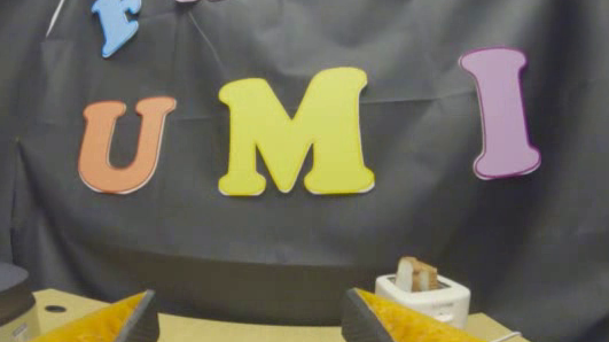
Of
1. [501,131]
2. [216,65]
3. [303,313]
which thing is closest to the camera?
[501,131]

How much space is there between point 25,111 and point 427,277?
1298 mm

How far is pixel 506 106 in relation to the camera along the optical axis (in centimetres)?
70.4

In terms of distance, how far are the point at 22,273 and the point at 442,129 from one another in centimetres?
82.8

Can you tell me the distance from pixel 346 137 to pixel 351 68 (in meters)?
0.184

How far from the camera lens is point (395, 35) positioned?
80.3 centimetres

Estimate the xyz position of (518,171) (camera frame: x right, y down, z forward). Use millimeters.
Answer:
(464, 14, 694)

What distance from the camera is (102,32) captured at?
101.8 centimetres

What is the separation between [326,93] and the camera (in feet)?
2.688

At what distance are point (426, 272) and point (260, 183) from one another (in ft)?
1.396

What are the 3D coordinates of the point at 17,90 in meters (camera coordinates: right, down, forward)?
(-0.970, -0.292, 0.941)

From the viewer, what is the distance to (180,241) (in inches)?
33.37

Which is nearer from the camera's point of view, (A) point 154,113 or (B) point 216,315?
(B) point 216,315

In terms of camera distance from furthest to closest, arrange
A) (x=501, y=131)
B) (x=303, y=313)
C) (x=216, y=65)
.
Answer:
(x=216, y=65)
(x=303, y=313)
(x=501, y=131)

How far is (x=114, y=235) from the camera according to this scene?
0.876 m

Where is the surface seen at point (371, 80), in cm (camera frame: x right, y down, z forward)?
(15.4, -22.6, 79.8)

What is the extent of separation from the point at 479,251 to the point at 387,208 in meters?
0.249

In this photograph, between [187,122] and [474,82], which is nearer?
[474,82]

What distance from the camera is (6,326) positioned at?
29.4 centimetres

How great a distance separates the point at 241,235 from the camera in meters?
0.824

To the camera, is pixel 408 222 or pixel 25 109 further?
pixel 25 109

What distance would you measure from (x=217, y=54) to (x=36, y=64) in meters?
0.735

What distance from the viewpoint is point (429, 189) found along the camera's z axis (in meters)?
0.743
